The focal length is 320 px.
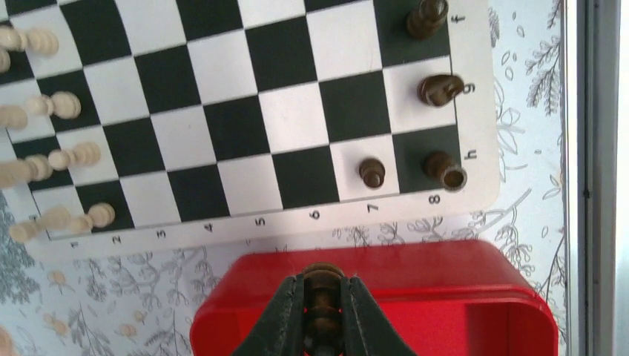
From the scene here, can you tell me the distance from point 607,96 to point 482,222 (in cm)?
9.2

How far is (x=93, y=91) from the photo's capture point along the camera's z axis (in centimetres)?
20.8

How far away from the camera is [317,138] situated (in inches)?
7.68

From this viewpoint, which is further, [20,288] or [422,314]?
[20,288]

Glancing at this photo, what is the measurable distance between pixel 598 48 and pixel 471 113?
7.0 centimetres

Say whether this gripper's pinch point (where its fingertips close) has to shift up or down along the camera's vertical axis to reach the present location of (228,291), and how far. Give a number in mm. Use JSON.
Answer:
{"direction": "down", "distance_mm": 30}

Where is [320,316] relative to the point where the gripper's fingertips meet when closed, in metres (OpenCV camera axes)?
(-0.001, 0.002, -0.011)

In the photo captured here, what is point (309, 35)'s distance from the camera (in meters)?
0.18

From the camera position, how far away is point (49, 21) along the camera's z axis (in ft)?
0.66

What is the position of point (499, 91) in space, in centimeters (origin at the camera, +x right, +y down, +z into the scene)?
(10.2, -4.7, 17.6)

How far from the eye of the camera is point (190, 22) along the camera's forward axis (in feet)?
0.62

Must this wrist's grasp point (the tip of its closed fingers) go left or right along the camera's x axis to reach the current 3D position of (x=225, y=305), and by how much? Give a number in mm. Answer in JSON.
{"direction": "left", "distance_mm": 49}

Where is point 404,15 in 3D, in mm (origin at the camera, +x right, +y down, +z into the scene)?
(48, -87, 172)

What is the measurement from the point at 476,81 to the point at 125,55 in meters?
0.21

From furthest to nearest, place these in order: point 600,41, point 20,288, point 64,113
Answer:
point 20,288
point 64,113
point 600,41

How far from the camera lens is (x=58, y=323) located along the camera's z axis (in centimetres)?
26.3

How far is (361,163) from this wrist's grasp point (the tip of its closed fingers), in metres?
0.11

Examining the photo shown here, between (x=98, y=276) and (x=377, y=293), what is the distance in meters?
0.22

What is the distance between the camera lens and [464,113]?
0.18m

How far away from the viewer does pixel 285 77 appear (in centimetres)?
18.9

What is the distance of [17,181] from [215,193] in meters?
0.13

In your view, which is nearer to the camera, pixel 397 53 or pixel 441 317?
pixel 397 53

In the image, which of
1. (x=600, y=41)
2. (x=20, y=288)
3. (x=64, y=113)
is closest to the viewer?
(x=600, y=41)

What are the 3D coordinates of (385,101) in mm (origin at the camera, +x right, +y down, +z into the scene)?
(40, -44, 184)

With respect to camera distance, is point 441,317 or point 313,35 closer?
point 313,35

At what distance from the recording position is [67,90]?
0.21 metres

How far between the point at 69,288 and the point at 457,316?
29.2cm
